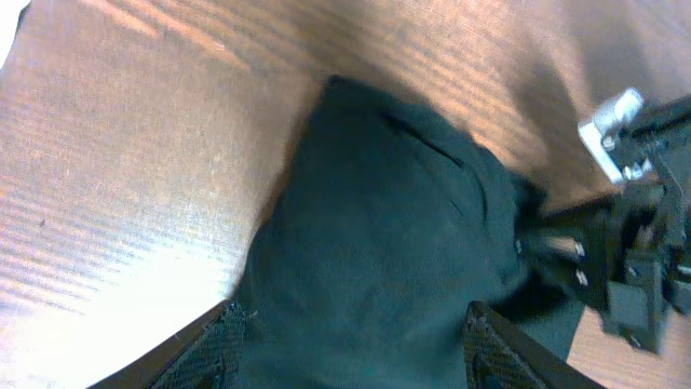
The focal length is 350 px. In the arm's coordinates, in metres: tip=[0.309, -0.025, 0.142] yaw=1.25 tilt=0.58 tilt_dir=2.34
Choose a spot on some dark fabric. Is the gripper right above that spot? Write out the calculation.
Dark fabric: pixel (382, 244)
Spot straight below the gripper: (284, 256)
Offset right in the image ≈ 0.068 m
Offset up in the image ≈ 0.007 m
Image right, in the arm's axes = (cos(yaw), sin(yaw)) = (cos(1.25), sin(1.25)) = (0.315, 0.949)
Image up, in the arm's axes = (-sin(yaw), cos(yaw)) = (-0.949, 0.315)
Move = offset right · image right + offset up · image up = 0.068 · (0.315, 0.949) + 0.007 · (-0.949, 0.315) = (0.015, 0.067) m
Target = tip + move = (0.309, -0.025) + (0.015, 0.067) = (0.324, 0.042) m
Distance to move = √(0.015² + 0.067²) = 0.069 m
Lined up (within 0.02 m)? 0.069 ≥ 0.02, so no
